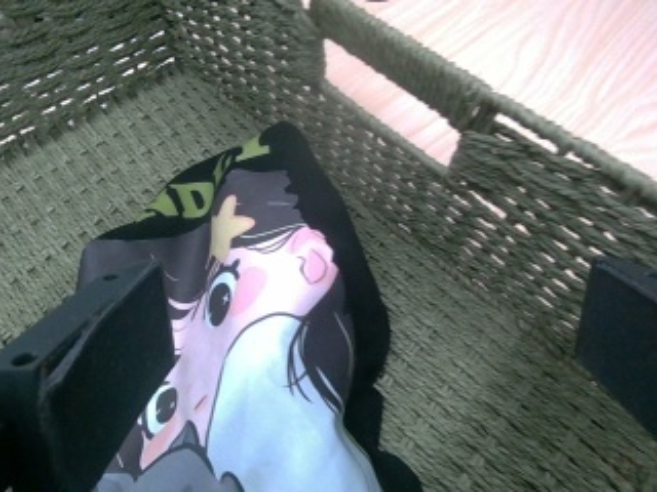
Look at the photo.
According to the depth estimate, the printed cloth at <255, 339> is 15.0 cm from the camera.
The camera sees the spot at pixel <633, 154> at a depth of 31.8 cm.
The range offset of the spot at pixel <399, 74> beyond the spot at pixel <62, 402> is 11.8 cm.
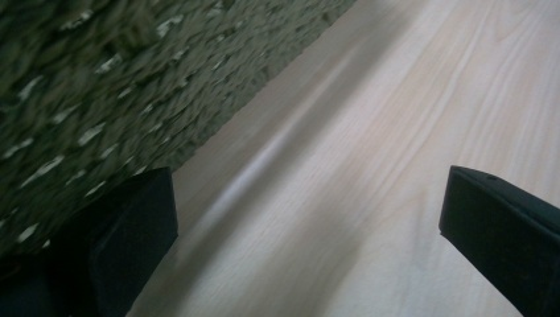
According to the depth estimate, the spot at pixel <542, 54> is 19.7 cm from the camera.
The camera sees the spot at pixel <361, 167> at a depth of 13.3 cm.
